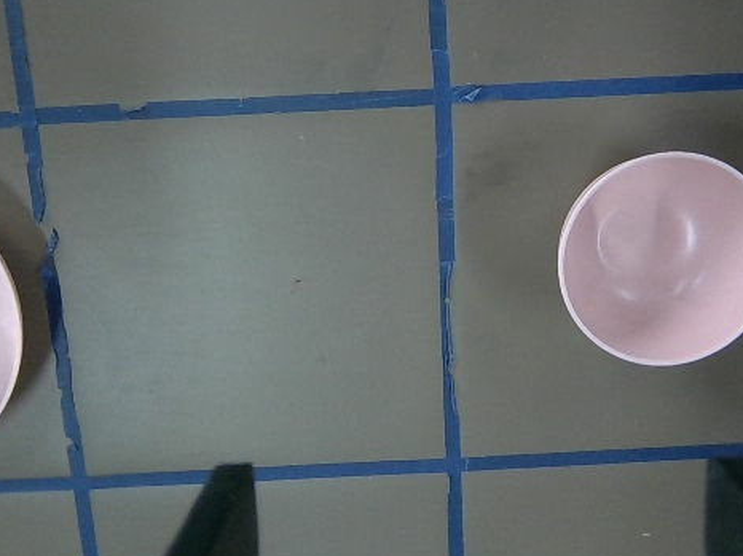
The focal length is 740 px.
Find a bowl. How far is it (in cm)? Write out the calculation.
Location: (668, 258)
Endpoints: (667, 153), (667, 365)
Span in the image = 365 − 153 = 212 px
Physical span ≈ 11.8 cm
Depth = focal length × physical span / span in the image = 740 × 11.8 / 212 = 41.2 cm
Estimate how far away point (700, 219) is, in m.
0.437
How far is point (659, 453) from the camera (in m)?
0.482
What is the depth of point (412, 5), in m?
0.423
